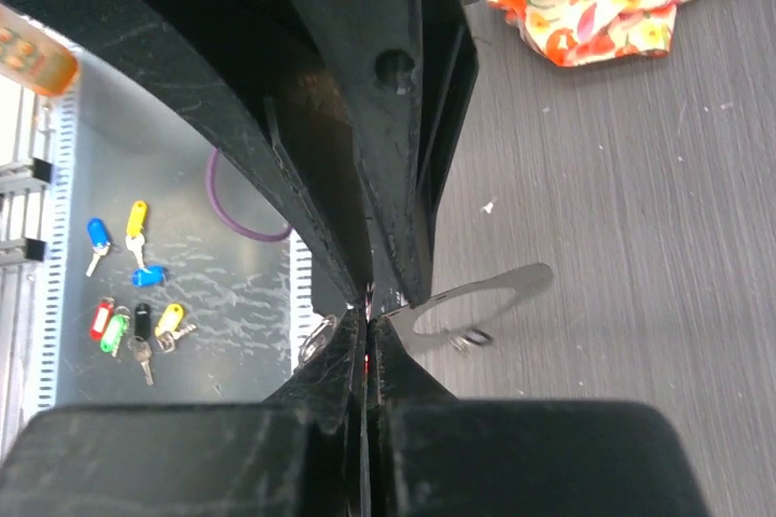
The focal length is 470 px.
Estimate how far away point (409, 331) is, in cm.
49.5
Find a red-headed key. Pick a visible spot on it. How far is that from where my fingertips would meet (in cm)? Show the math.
Where the fingertips would meet: at (367, 320), depth ≈ 14.9 cm
Red-headed key: at (105, 309), depth ≈ 59.6 cm
Ahead = object depth − fingertip depth = 59.6 − 14.9 = 44.7 cm
Right of the fingertips ≈ -34.7 cm
Down from the fingertips ≈ 4.1 cm
Distance = √(ahead² + right² + down²) = √(44.7² + (-34.7)² + 4.1²) = 56.7 cm
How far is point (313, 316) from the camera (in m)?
0.526
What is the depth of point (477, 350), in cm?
47.5
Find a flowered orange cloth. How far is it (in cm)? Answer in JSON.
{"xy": [578, 31], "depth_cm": 45.1}
